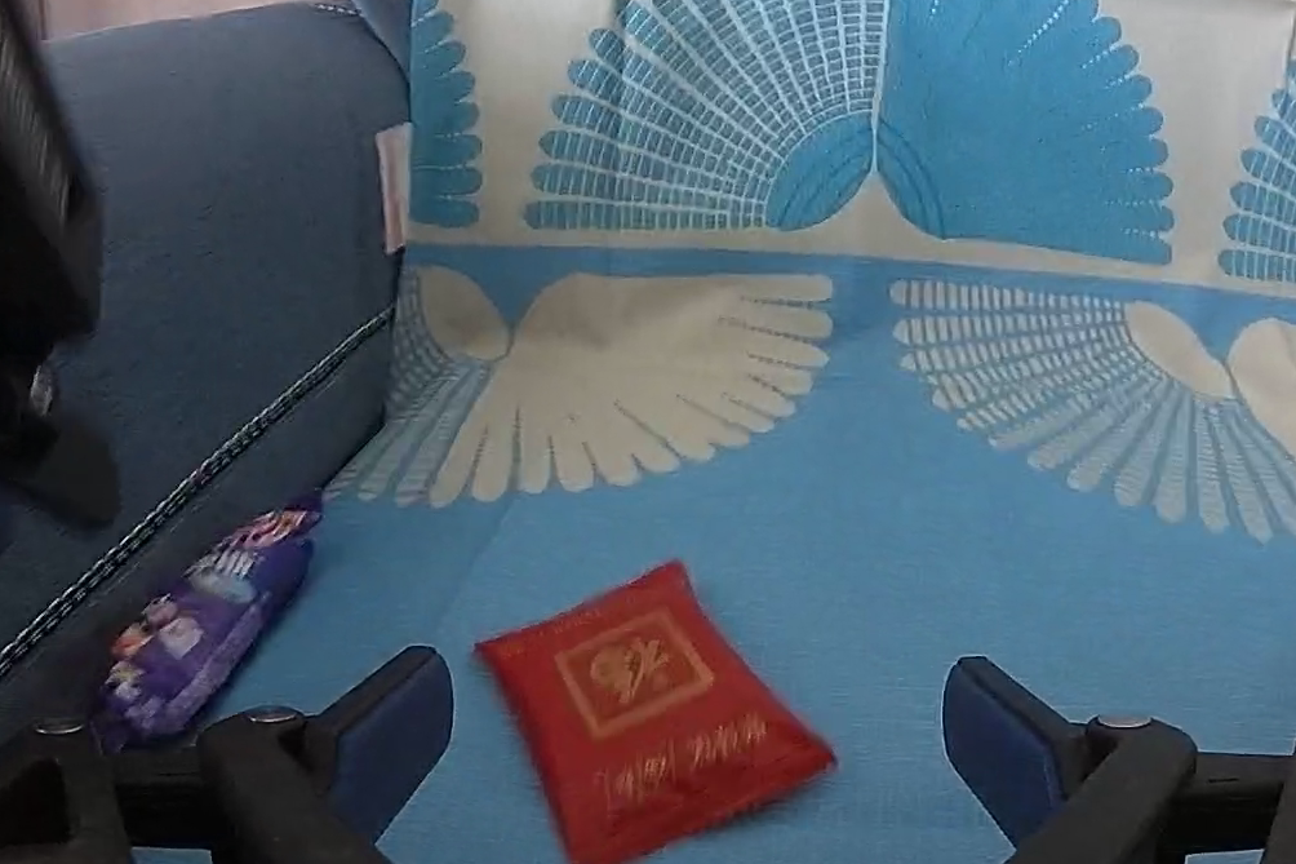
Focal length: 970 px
<question>Was the camera aimed too far right to have the purple snack packet seen at column 218, row 623 centred?
A. yes
B. no</question>
<answer>A</answer>
<question>If the red snack packet seen at column 657, row 713 and the purple snack packet seen at column 218, row 623 traded places, would the red snack packet seen at column 657, row 713 then be on the left or right of the purple snack packet seen at column 218, row 623 in the photo?
A. right
B. left</question>
<answer>B</answer>
